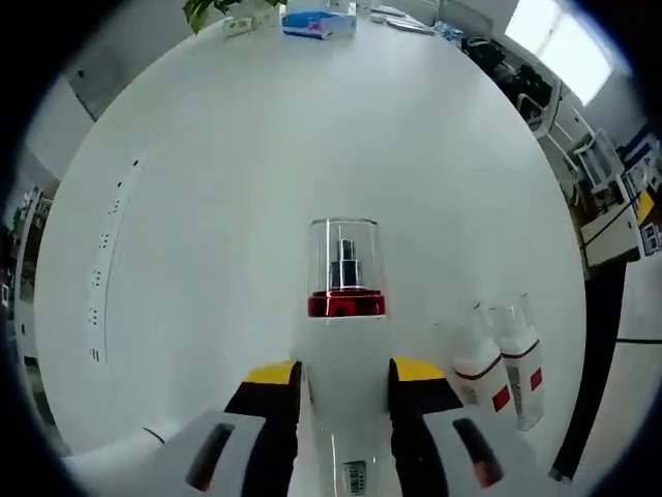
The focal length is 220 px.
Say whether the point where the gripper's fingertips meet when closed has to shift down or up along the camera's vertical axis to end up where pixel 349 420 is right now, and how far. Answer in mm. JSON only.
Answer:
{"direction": "down", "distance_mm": 22}

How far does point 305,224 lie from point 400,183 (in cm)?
7.9

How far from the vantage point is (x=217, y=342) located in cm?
11.9

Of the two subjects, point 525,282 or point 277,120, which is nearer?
point 525,282

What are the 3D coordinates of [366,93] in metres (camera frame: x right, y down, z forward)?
(0.029, -0.188, 0.189)

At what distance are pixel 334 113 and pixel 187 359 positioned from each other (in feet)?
0.792

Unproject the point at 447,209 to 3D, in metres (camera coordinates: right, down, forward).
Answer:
(0.083, -0.042, 0.153)

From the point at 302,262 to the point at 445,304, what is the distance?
0.324 feet

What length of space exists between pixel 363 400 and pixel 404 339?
0.054 meters

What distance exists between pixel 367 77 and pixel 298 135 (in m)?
0.148

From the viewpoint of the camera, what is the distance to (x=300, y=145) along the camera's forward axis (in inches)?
6.34

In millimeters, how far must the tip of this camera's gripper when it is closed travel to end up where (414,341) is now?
49

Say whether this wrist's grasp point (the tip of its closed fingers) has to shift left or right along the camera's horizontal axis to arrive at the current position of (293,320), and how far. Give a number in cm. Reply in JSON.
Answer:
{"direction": "left", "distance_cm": 2.6}

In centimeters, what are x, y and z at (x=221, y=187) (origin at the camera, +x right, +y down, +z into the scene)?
(-9.4, -5.9, 14.7)

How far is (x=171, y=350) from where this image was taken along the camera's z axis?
11.3 centimetres

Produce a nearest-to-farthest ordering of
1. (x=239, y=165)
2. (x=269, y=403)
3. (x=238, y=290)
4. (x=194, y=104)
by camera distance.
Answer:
1. (x=269, y=403)
2. (x=238, y=290)
3. (x=239, y=165)
4. (x=194, y=104)

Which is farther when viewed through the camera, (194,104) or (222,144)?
(194,104)

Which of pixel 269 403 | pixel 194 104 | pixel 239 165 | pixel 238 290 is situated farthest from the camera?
pixel 194 104

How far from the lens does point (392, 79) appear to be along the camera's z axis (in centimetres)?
20.4

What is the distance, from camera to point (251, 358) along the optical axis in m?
0.118

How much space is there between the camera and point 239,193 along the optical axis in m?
0.147

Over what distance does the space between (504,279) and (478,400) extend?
0.097 metres

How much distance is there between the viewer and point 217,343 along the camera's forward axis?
0.390 ft

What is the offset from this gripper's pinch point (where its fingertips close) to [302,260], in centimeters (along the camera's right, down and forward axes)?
(-2.2, -5.2, 1.2)

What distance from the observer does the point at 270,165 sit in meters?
0.154

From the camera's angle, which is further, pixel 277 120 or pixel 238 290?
pixel 277 120

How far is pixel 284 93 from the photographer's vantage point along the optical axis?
0.601 ft
